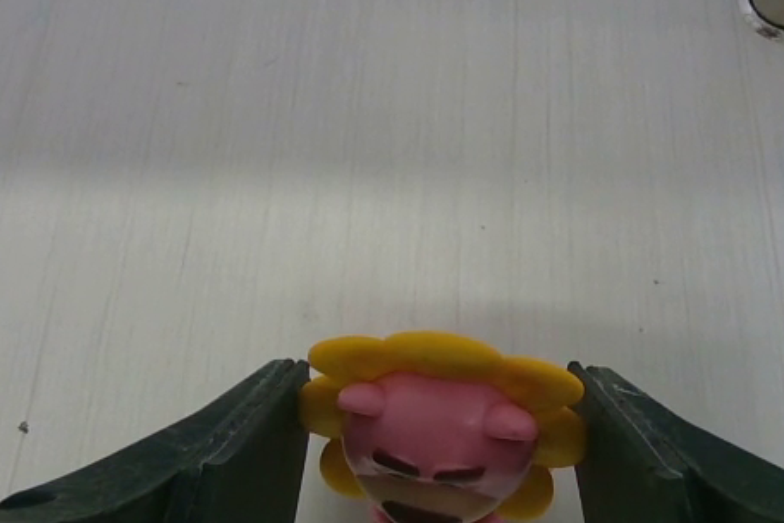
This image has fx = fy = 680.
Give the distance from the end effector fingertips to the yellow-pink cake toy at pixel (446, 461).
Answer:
about 0.039 metres
